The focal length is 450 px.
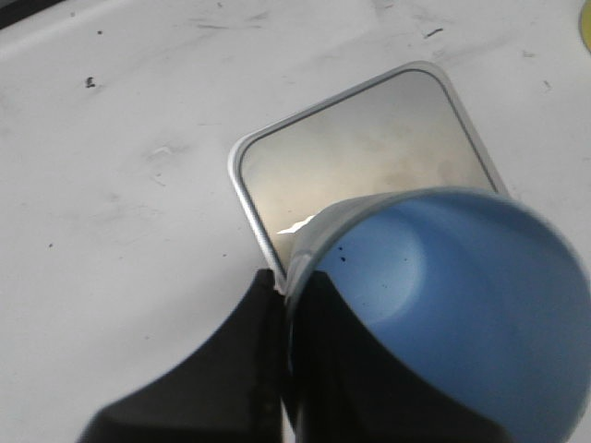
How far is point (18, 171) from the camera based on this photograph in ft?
0.980

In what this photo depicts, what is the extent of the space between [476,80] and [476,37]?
3.2 centimetres

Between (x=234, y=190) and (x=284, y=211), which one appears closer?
(x=284, y=211)

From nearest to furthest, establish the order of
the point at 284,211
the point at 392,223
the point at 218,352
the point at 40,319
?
the point at 218,352, the point at 392,223, the point at 284,211, the point at 40,319

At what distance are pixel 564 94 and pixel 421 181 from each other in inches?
5.51

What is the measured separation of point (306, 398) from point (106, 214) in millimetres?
243

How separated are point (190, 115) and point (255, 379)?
26.0 centimetres

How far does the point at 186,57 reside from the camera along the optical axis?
312 millimetres

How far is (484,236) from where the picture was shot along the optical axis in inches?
6.53

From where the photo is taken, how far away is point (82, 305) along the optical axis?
0.948 ft

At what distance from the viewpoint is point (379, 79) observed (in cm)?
27.3

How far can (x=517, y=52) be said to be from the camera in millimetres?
321

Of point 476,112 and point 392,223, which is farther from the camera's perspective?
point 476,112

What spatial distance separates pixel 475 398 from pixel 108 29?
1.011 ft

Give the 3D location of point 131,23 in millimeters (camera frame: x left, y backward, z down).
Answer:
(113, -314, -122)

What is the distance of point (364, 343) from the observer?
0.279 ft

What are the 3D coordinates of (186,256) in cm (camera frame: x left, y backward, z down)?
(7.1, -29.5, 3.6)

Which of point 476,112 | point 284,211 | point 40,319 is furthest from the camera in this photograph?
point 476,112

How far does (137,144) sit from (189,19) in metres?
0.094

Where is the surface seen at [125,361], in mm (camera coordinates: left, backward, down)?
(107, -286, 100)

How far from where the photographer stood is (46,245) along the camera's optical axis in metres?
0.293

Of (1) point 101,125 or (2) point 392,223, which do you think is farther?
(1) point 101,125

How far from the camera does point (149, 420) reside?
5.6cm
